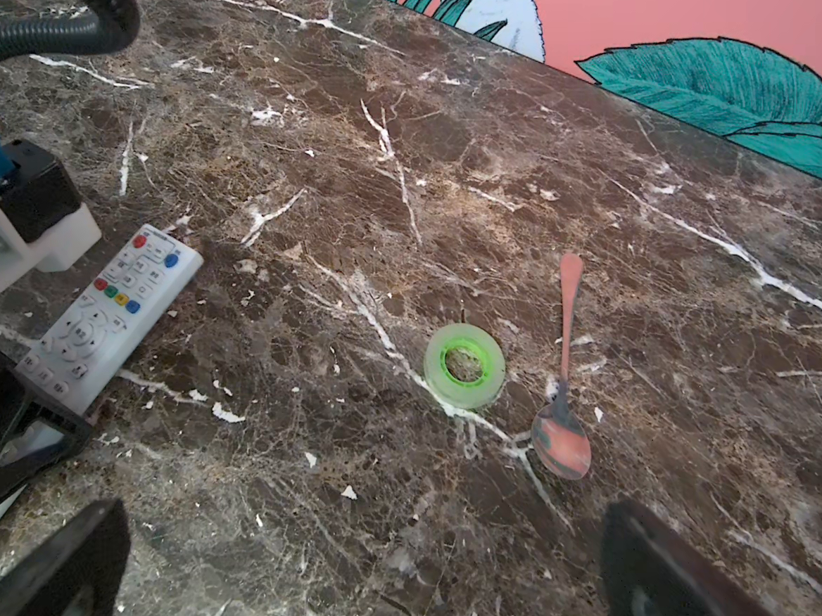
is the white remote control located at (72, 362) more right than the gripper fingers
no

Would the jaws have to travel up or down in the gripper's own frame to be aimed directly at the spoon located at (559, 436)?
In the gripper frame, pointing straight at the spoon located at (559, 436) requires the gripper to move down.

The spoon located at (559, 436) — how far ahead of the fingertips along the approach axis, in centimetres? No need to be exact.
14 cm along the approach axis.

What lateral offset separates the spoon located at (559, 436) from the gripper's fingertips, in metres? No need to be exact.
Estimate: 0.12 m to the right.

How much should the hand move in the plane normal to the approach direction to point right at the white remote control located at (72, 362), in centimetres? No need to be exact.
You'd move 17 cm to the left and 9 cm down.

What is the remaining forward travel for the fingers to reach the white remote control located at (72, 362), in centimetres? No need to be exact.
Something like 16 cm.

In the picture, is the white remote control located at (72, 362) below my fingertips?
No.

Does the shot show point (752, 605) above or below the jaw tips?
Point (752, 605) appears below the jaw tips in the shot.

